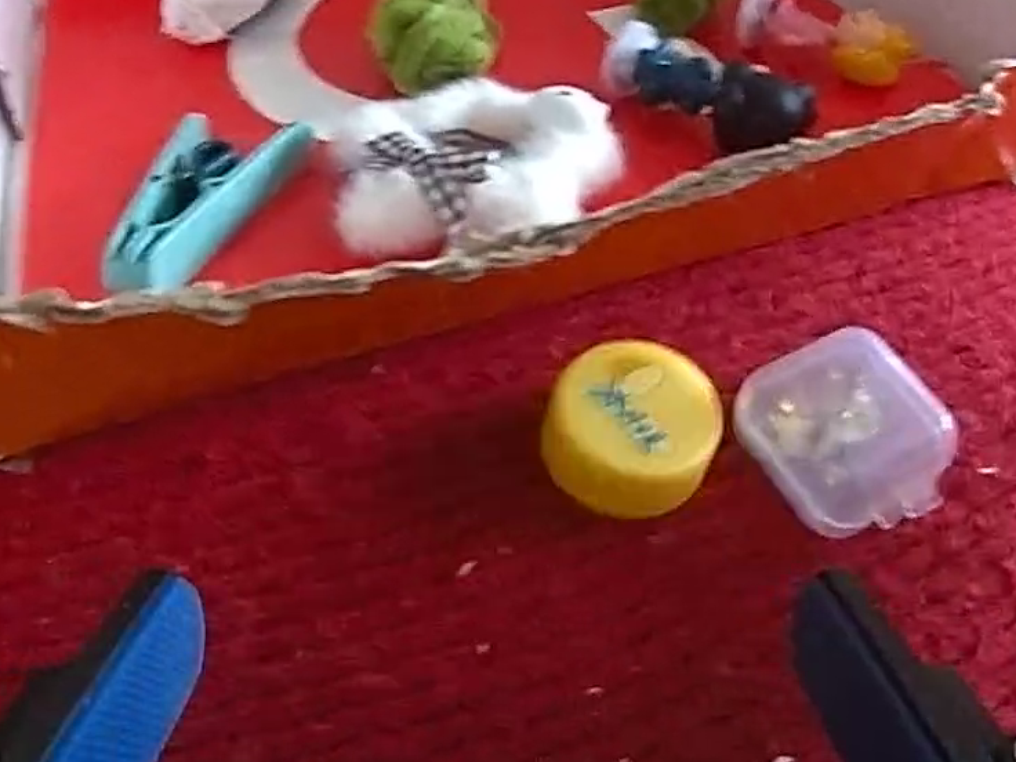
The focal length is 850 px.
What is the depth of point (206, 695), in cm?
11.9
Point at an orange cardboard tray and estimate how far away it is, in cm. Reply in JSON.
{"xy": [53, 360], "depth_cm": 11.9}
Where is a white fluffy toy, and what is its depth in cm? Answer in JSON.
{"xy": [481, 174], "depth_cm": 15.7}
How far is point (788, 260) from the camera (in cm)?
18.1
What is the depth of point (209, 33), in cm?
22.6
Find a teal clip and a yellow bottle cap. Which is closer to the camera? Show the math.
Teal clip: pixel (204, 209), depth ~ 15.9 cm
Yellow bottle cap: pixel (635, 425), depth ~ 13.8 cm
Depths: 13.8 < 15.9
Answer: yellow bottle cap
